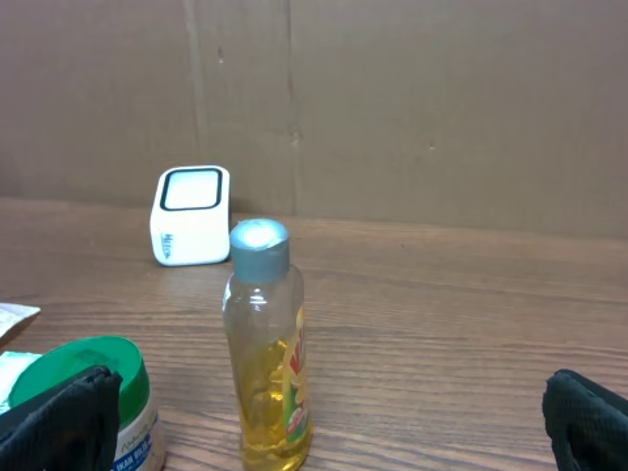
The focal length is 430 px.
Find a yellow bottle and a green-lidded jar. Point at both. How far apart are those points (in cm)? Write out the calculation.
Yellow bottle: at (262, 295), depth ≈ 22.5 cm
Green-lidded jar: at (112, 352), depth ≈ 25.3 cm
Offset across the image ≈ 10.3 cm
Depth offset = 25.3 − 22.5 = 2.8 cm
Distance = √(offset across the image² + depth offset²) = √(10.3² + 2.8²) = 10.7 cm
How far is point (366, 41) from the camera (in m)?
0.541
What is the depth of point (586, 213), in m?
0.583
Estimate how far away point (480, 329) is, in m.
0.407
